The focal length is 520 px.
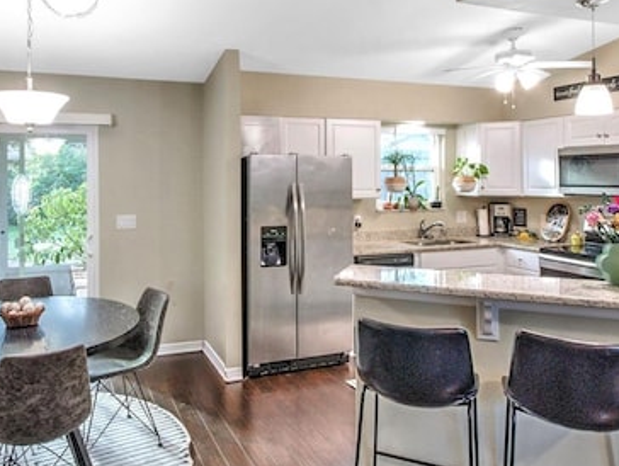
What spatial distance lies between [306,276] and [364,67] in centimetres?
194

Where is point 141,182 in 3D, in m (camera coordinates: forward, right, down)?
(4.45, -1.48, -0.44)

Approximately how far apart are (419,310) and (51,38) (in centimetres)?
303

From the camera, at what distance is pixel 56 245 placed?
14.0 ft

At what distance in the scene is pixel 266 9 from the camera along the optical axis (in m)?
3.32

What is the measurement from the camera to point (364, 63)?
459 cm

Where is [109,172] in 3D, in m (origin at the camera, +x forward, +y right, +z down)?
(4.32, -1.73, -0.52)

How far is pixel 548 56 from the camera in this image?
5038mm

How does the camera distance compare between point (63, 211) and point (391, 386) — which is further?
point (63, 211)

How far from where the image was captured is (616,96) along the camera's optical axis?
480cm

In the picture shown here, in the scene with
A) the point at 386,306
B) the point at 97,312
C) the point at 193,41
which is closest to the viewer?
the point at 386,306

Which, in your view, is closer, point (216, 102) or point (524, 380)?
point (524, 380)

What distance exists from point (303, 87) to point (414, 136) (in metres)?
1.50

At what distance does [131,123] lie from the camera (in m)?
4.35

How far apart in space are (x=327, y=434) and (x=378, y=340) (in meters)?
1.37

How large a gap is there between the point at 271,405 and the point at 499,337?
182 cm

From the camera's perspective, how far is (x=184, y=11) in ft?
10.5

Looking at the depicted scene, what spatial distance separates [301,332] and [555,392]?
248cm

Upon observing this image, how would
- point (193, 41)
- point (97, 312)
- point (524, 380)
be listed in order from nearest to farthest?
point (524, 380) → point (97, 312) → point (193, 41)

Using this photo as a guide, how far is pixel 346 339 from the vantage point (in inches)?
179

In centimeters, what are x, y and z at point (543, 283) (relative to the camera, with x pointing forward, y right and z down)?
(247, 100, 20)

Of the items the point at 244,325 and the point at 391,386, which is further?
the point at 244,325

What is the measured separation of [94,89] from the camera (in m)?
4.17
